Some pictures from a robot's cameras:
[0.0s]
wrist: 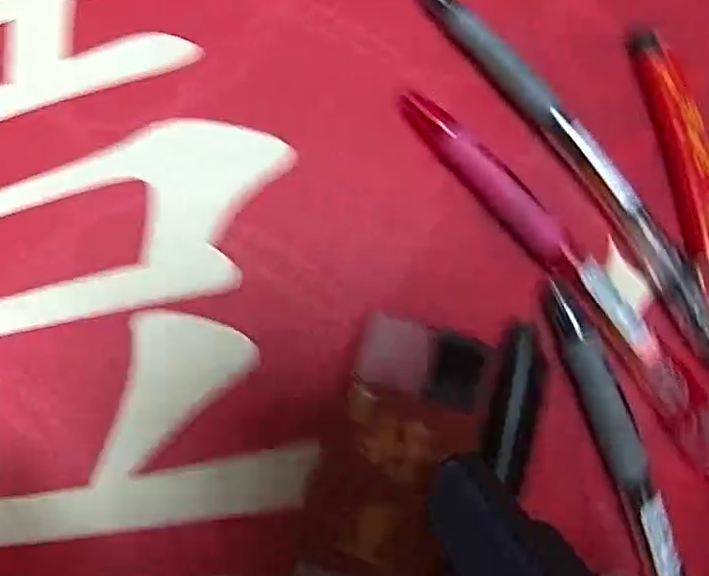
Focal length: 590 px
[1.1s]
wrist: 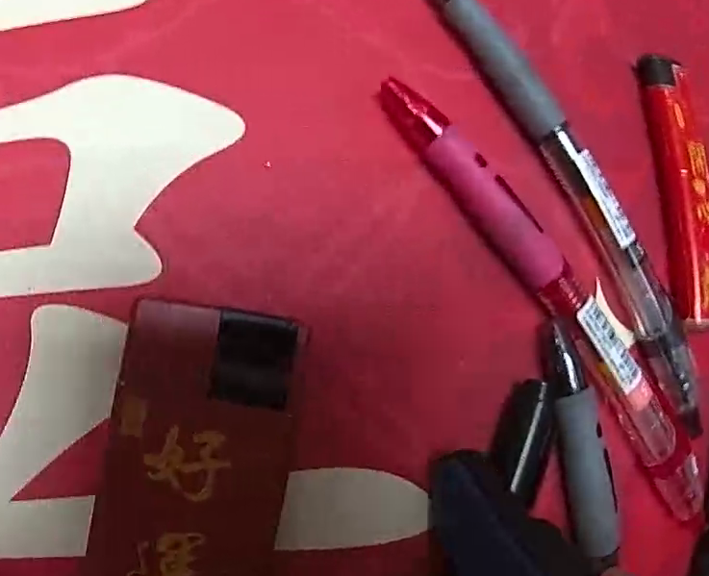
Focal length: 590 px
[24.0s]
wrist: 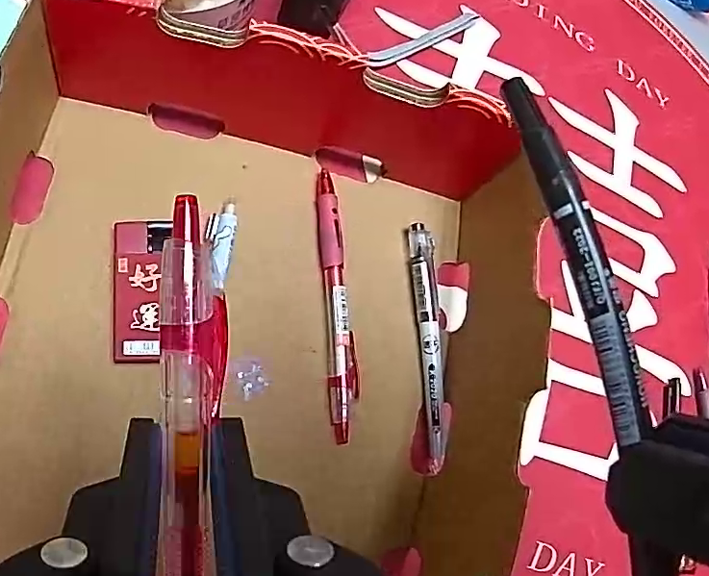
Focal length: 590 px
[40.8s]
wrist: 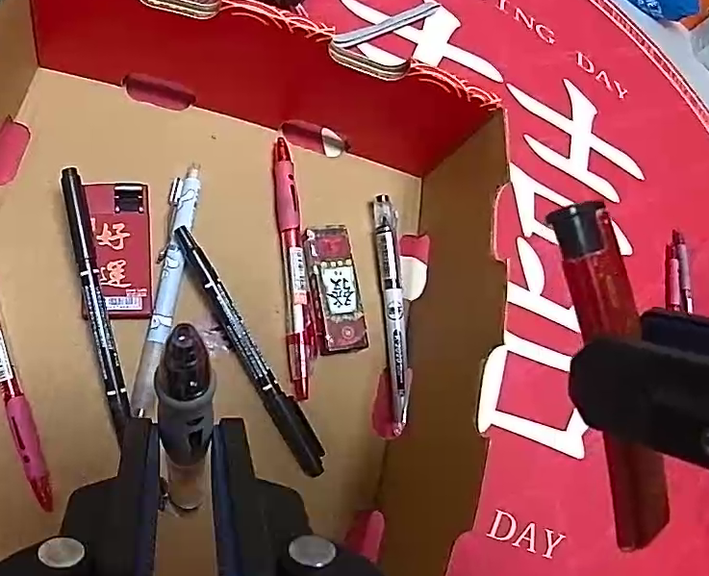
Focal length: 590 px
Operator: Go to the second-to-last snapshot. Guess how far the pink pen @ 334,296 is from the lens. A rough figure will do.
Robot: 12 inches
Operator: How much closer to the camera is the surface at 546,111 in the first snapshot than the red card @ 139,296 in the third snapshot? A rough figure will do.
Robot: 3 inches
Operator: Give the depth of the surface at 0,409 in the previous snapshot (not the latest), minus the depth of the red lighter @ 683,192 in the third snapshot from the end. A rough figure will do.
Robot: 4 inches
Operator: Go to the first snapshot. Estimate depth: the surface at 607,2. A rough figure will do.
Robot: 9 inches
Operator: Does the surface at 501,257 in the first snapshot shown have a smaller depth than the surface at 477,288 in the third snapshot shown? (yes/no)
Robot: yes
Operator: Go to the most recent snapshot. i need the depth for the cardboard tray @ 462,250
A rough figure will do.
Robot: 12 inches
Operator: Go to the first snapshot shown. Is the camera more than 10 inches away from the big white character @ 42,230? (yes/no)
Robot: no
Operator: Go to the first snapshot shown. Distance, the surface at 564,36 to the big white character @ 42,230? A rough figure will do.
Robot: 8 inches
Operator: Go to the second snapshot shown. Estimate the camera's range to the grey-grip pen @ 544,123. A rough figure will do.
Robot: 5 inches
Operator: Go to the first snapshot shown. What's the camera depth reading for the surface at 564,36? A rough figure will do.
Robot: 8 inches
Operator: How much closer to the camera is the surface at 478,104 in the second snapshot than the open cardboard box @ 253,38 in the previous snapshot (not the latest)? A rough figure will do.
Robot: 4 inches
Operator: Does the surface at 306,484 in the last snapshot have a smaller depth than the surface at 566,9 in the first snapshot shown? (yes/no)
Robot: no
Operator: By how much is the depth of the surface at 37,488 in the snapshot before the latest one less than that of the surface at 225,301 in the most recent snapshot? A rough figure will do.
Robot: 2 inches
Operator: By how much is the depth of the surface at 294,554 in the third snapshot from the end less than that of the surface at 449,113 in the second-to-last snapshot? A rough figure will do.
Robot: 6 inches
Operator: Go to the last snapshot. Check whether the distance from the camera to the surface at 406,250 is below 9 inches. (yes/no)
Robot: no
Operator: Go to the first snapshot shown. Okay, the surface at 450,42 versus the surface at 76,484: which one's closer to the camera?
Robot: the surface at 76,484
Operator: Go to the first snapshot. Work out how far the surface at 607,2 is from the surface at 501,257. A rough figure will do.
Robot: 5 inches
